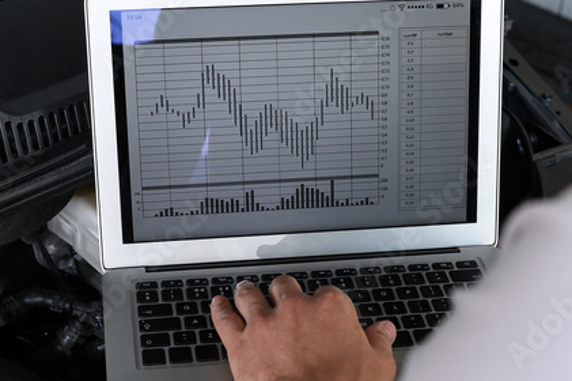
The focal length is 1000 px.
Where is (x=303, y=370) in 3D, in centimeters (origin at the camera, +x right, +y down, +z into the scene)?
(1, 14, 78)

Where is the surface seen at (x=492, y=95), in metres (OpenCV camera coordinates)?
(0.22, -0.10, 1.08)

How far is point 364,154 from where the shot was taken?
3.46 feet

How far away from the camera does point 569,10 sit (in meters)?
3.14

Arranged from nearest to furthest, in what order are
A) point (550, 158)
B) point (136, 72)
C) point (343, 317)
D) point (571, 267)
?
point (571, 267) < point (343, 317) < point (136, 72) < point (550, 158)

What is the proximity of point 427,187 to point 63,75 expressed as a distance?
0.40m

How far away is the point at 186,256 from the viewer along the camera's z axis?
104cm

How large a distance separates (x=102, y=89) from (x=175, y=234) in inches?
6.6

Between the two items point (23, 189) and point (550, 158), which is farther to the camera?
point (550, 158)

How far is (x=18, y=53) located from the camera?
1.00 meters

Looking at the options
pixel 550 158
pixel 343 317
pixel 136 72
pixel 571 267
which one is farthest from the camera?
pixel 550 158

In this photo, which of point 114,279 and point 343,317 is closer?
point 343,317

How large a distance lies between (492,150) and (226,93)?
29 centimetres

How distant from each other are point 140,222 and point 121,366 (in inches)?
6.7

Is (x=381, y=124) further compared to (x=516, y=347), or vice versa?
(x=381, y=124)

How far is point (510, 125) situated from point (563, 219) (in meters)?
0.86

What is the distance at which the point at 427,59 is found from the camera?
3.45ft

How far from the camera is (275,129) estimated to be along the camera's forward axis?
3.38ft

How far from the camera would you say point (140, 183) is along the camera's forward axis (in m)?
1.02

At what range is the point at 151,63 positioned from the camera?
3.27ft

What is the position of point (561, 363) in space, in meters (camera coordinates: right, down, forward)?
(0.10, 0.06, 0.37)

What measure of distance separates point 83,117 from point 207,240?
176 millimetres

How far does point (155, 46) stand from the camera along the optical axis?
100cm
